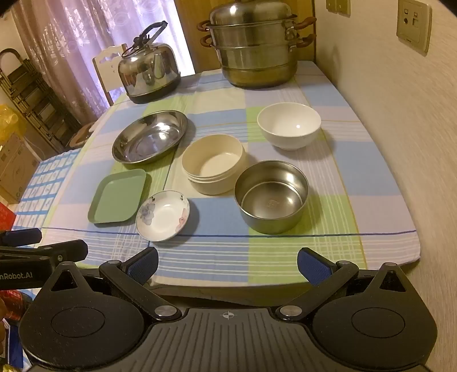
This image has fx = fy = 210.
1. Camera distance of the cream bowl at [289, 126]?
16.1 inches
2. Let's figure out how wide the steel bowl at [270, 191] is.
4.5 inches
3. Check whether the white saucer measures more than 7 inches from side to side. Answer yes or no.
no
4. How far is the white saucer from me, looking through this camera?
14.4 inches
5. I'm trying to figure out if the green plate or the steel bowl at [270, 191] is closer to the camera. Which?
the steel bowl
